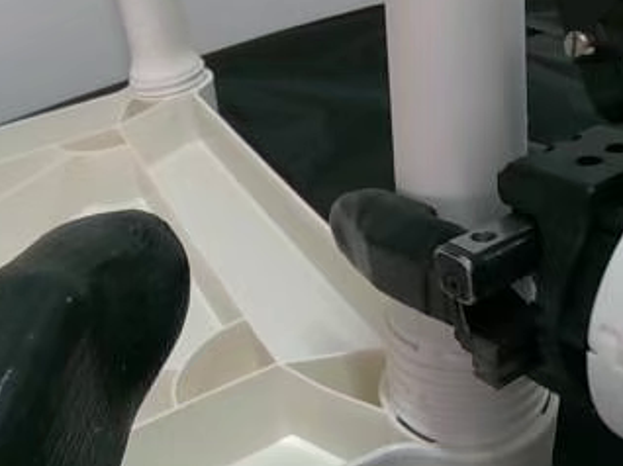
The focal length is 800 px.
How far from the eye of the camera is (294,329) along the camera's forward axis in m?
0.298

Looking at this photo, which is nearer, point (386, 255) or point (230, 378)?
point (386, 255)

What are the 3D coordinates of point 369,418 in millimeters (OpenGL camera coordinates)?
(19, -59, -257)

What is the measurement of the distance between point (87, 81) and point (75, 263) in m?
0.491

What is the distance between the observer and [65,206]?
1.445ft

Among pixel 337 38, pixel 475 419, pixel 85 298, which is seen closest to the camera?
pixel 85 298

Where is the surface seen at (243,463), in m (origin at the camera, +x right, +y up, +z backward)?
(-0.022, -0.076, -0.271)

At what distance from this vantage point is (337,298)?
1.008ft

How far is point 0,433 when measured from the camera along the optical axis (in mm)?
62

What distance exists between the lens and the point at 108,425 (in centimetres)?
7.9

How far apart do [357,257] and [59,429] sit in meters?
0.152

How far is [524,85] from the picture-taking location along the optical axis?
0.195 metres

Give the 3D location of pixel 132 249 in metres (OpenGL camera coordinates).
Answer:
(-0.019, -0.002, -0.088)

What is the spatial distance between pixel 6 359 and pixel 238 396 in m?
0.211

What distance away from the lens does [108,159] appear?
46.2 centimetres

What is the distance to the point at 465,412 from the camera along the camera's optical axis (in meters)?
0.228

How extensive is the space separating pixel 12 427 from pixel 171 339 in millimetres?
35

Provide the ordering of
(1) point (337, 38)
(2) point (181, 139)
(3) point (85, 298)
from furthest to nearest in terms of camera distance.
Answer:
(1) point (337, 38) > (2) point (181, 139) > (3) point (85, 298)

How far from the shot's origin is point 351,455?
0.260 metres

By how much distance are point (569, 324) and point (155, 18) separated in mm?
409

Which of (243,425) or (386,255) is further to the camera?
(243,425)

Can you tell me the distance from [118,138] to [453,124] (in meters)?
0.313

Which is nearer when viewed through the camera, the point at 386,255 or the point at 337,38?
the point at 386,255
